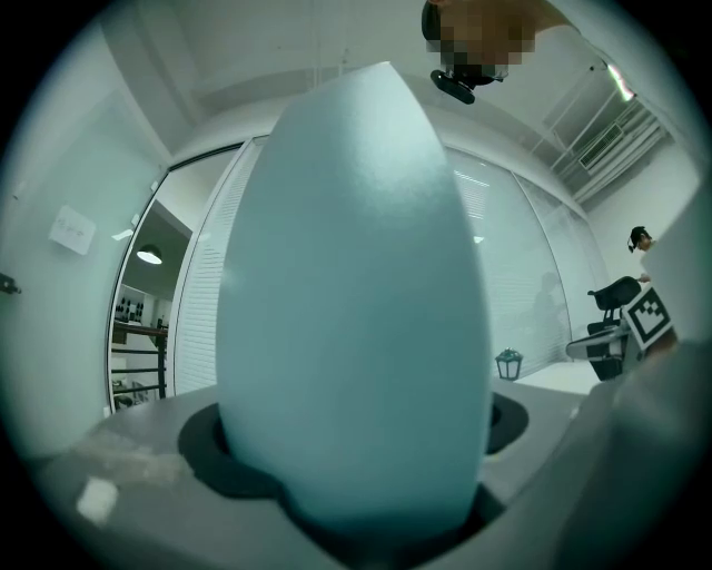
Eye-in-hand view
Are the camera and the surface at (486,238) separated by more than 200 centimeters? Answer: No
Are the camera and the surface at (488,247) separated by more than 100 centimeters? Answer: No
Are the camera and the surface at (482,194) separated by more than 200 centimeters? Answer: No
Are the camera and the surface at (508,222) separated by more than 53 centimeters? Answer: Yes
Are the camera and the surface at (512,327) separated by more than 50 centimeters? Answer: Yes
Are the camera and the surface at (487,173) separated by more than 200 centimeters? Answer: No
